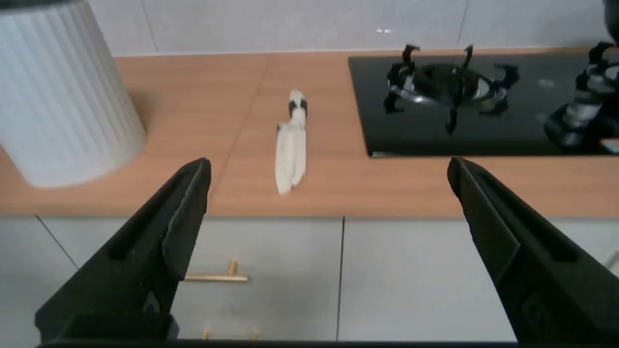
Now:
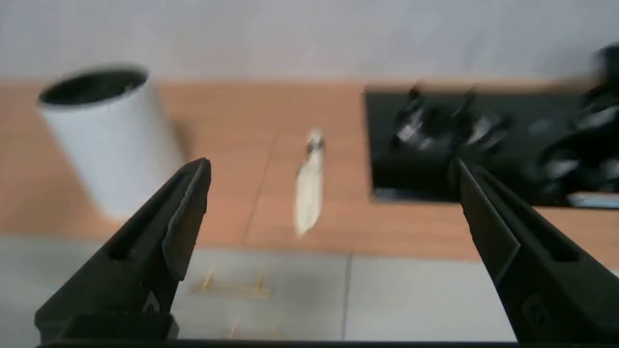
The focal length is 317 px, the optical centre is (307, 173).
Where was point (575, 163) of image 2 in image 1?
[594, 114]
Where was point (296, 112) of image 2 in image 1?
[275, 79]
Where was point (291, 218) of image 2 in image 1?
[270, 177]
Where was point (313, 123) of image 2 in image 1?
[294, 86]
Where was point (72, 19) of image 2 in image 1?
out of view
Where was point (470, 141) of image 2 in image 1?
[473, 98]
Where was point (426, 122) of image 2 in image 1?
[421, 82]
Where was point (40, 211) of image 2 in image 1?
out of view
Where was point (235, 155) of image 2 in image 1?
[203, 118]
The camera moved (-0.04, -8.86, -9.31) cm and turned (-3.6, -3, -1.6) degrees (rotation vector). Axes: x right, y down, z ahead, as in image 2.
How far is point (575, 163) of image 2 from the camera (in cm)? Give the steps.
In image 1: (594, 114)
Lens distortion: small
With the camera's turn undone = (594, 114) rotated by (3.6, 3, 1.6) degrees = (632, 98)
Parallax in y = 98 − 163 = -65 px
Pixels from centre = 98 − 173 = -75 px
Depth = (focal length × move down − pixels from centre × move ahead) ÷ parallax = (317 × (-8.86) − (-75) × (-9.31)) ÷ (-65) = (-2808.62 − 698.25) ÷ (-65) = -3506.87 ÷ (-65) = 54.0 cm
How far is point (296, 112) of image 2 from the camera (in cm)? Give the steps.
In image 1: (275, 79)
Lens distortion: small
With the camera's turn undone = (275, 79) rotated by (3.6, 3, 1.6) degrees = (294, 57)
Parallax in y = 57 − 112 = -55 px
Pixels from centre = 57 − 173 = -116 px
Depth = (focal length × move down − pixels from centre × move ahead) ÷ parallax = (317 × (-8.86) − (-116) × (-9.31)) ÷ (-55) = (-2808.62 − 1079.96) ÷ (-55) = -3888.58 ÷ (-55) = 70.7 cm
